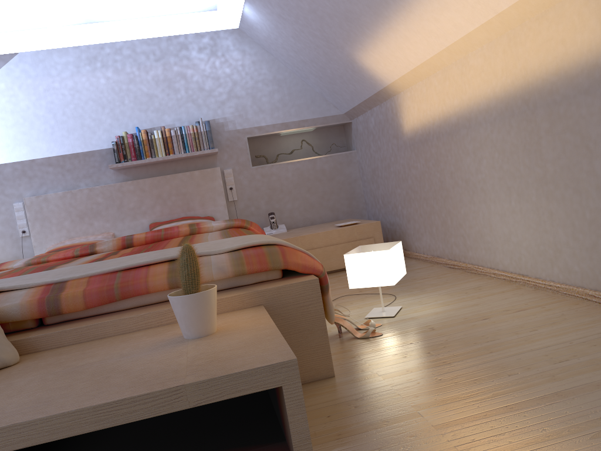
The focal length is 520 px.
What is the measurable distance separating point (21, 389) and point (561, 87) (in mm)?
2210

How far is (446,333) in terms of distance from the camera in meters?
2.10

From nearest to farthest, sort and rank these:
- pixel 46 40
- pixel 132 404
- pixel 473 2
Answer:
1. pixel 132 404
2. pixel 473 2
3. pixel 46 40

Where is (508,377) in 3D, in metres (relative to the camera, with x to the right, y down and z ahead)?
(0.64, 0.47, 1.60)

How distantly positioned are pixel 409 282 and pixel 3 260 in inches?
135

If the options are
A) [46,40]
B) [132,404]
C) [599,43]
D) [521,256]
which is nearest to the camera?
[132,404]

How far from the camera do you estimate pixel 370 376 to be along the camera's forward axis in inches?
70.5

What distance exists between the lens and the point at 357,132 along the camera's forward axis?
4840 millimetres

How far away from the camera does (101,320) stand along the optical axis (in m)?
1.72

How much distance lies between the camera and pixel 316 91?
4.86 metres

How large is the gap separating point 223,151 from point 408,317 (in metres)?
2.83

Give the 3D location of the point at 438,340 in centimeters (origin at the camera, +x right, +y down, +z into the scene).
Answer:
(54, 45, 204)

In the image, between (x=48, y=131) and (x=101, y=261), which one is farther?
(x=48, y=131)

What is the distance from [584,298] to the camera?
2220 mm

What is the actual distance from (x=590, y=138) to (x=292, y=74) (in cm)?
320

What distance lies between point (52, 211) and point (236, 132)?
5.62 ft

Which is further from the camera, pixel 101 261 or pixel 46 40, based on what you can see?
pixel 46 40

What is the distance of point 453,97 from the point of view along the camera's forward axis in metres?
3.03

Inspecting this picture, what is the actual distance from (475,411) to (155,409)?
33.6 inches

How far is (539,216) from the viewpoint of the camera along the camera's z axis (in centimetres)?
246

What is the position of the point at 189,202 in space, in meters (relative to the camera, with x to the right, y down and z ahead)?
(-0.98, -0.20, 4.59)

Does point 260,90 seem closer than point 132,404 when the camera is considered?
No

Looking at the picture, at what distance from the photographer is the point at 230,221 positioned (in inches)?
146
